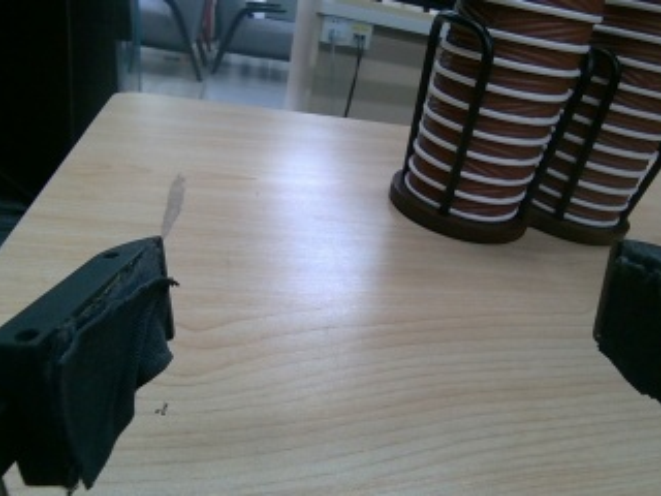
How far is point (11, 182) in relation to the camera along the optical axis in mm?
1238

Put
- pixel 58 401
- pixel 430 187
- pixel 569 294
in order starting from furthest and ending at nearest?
1. pixel 430 187
2. pixel 569 294
3. pixel 58 401

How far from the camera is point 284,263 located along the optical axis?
0.25 metres

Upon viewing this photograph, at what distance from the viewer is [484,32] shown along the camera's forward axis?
9.77 inches

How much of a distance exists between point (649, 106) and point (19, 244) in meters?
0.38

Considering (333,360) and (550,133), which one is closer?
(333,360)

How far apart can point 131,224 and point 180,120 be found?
19.7 centimetres

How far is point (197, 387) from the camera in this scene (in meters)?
0.17

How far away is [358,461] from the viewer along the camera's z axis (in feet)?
0.50

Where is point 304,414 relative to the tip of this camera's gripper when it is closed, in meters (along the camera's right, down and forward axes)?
(-0.021, 0.059, 0.053)

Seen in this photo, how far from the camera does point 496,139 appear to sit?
275 millimetres

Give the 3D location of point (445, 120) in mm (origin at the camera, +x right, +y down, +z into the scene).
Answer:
(75, -83, 291)

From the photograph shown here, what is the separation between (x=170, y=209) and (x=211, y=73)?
3.50 metres

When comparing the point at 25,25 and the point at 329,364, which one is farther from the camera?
the point at 25,25

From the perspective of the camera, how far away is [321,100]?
162.9 centimetres

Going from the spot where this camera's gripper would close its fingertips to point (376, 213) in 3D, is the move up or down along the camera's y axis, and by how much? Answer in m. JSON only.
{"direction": "up", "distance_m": 0.026}

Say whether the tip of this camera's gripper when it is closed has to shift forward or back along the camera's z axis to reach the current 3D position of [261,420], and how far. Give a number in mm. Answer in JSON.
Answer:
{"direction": "forward", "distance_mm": 48}

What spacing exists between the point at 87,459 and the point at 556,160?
34.9cm

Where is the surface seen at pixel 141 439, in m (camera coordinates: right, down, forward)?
(-0.061, 0.062, 0.145)

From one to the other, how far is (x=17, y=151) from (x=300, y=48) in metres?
1.12

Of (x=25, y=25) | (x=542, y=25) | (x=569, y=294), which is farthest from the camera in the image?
(x=25, y=25)

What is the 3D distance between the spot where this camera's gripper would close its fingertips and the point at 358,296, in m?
0.12

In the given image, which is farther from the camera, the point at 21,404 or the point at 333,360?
the point at 333,360

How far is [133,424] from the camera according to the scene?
0.489 feet

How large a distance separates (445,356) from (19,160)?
1423 mm

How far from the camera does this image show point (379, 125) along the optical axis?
0.53m

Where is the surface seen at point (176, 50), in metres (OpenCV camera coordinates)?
(-1.042, -1.338, 3.041)
